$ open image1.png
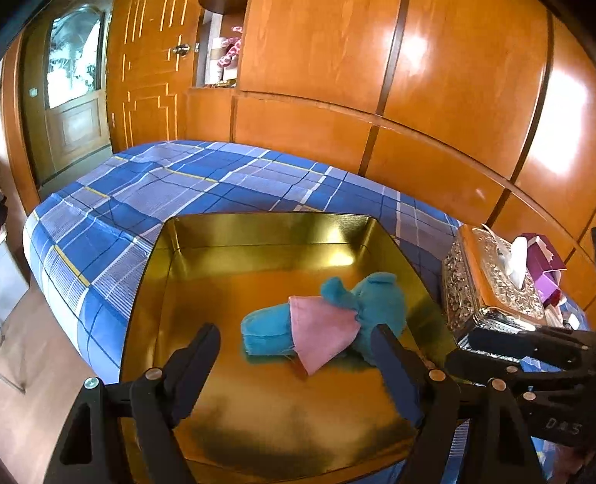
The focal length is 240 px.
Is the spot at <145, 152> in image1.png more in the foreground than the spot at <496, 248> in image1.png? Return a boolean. False
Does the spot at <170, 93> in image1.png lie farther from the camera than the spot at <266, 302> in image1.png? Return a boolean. True
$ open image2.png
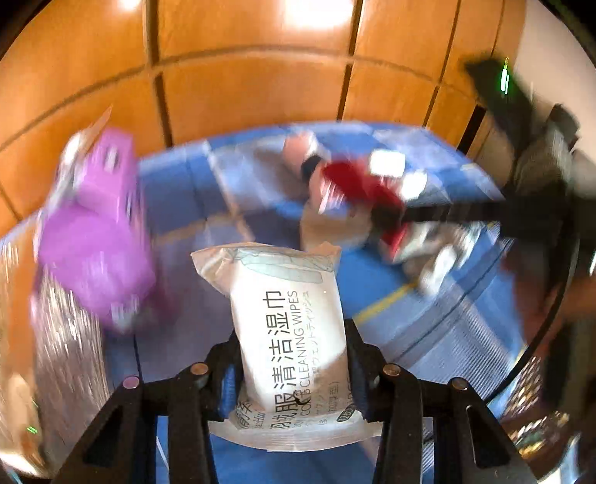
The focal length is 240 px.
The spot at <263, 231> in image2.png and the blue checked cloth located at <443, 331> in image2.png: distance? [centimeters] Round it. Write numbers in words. Twenty-one centimetres
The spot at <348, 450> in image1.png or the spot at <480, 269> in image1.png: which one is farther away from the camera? The spot at <480, 269> in image1.png
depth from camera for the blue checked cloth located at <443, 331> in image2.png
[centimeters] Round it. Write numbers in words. Eighteen centimetres
